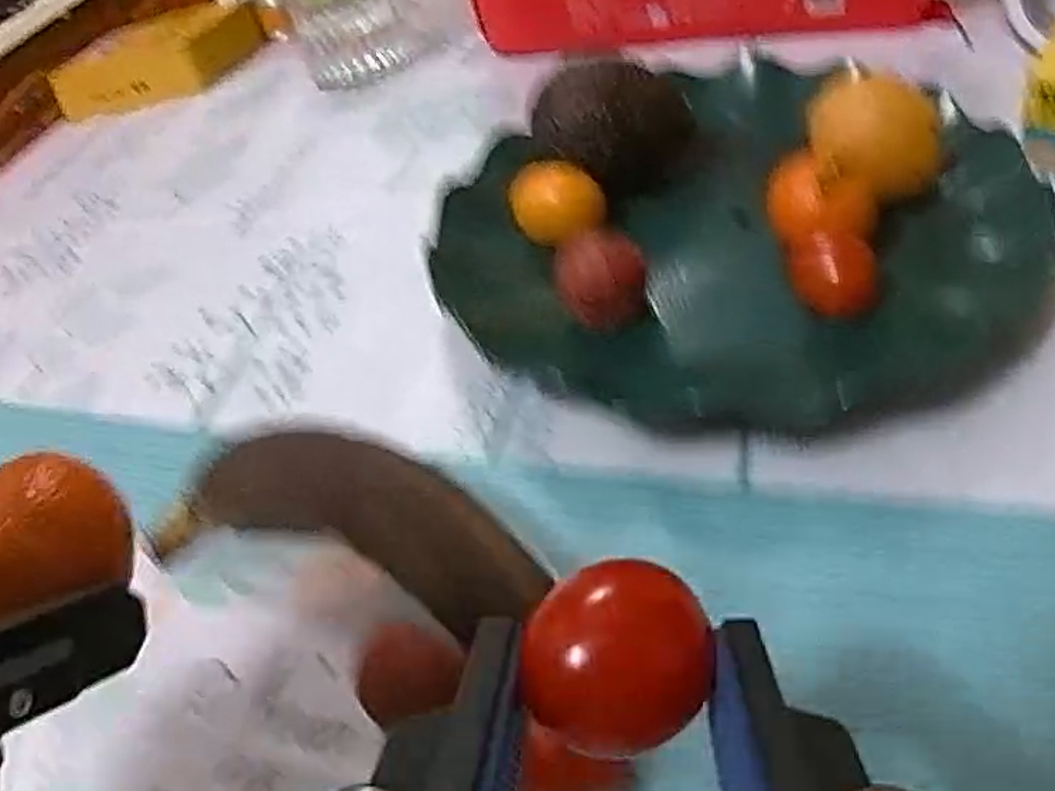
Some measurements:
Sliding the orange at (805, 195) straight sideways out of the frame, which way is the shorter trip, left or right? right
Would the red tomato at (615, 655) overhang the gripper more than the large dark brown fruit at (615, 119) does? no
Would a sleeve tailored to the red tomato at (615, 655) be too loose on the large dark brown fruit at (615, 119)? no
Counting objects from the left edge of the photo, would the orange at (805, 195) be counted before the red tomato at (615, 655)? no
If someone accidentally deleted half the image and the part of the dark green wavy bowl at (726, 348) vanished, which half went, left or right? right
